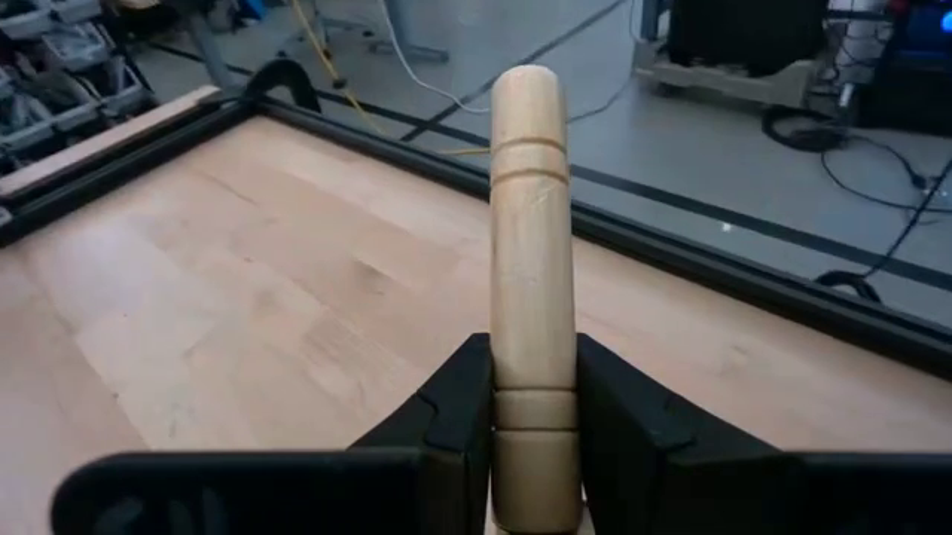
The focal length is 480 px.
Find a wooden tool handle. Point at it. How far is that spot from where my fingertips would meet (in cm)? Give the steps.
Where the fingertips would meet: at (525, 351), depth: about 10.9 cm
Wooden tool handle: at (530, 223), depth: about 9.5 cm
Forward = object depth - fingertip depth = 9.5 - 10.9 = -1.4 cm
Right of the fingertips: about 0.0 cm
Down from the fingertips: about -2.8 cm
Total distance = sqrt(forward^2 + right^2 + down^2) = sqrt((-1.4)^2 + 0.0^2 + (-2.8)^2) = 3.1 cm
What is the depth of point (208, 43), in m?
2.273
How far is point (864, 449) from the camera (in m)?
0.247
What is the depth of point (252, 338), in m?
0.351
